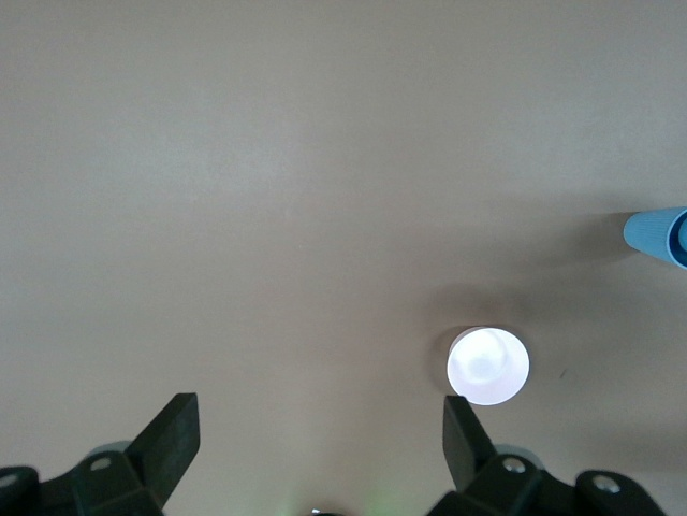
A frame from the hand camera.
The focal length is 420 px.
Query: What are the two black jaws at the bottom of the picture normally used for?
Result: Gripping objects
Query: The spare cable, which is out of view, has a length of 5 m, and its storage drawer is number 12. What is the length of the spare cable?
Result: The spare cable is 5 m long.
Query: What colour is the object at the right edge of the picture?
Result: Blue
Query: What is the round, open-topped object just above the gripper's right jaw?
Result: A white cup
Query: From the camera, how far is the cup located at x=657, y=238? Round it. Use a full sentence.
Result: The cup located at x=657, y=238 lies at roughly 0.53 metres from the camera.
